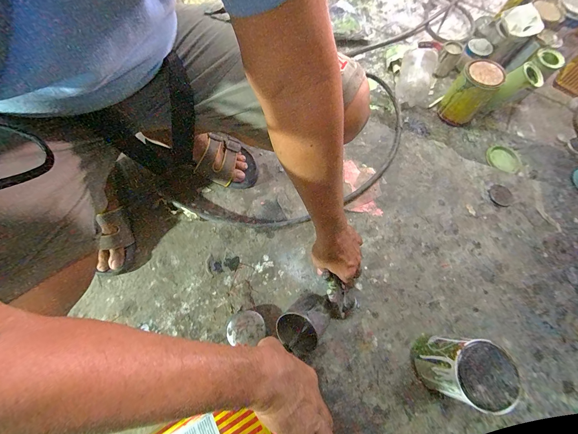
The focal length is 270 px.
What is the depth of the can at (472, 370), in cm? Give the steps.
Edges: (411, 348), (520, 394)
Actual size: about 21.1 cm
Size in pixels = sqrt((520 - 411)^2 + (394 - 348)^2) = 118 px
Depth = focal length * actual size / size in pixels = 270 * 21.1 / 118 = 48.3 cm
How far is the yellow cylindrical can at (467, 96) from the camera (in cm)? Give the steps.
Edges: (494, 61), (448, 124)
Actual size: about 21.6 cm
Size in pixels = sqrt((494 - 448)^2 + (124 - 61)^2) = 78 px
Depth = focal length * actual size / size in pixels = 270 * 21.6 / 78 = 74.8 cm
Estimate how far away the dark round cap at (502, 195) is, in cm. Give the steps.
Edges: (488, 195), (512, 195)
Actual size: about 6.1 cm
Size in pixels = 512 - 488 = 24 px
Depth = focal length * actual size / size in pixels = 270 * 6.1 / 24 = 68.6 cm
